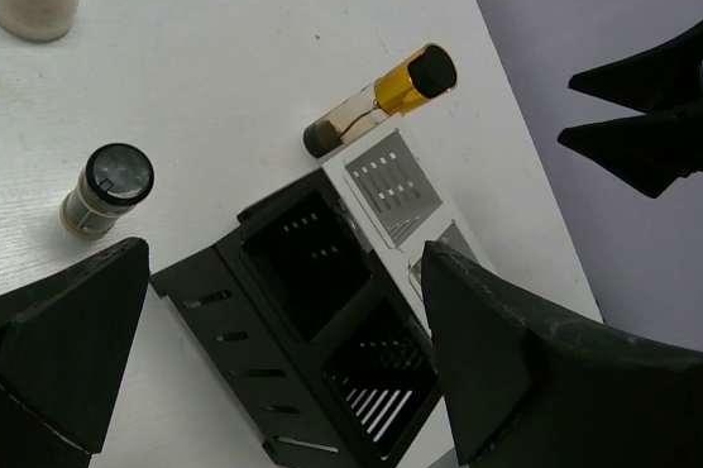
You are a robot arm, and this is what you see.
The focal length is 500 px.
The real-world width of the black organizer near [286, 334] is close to 15.0 cm.
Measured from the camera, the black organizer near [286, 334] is 30.4 cm away.
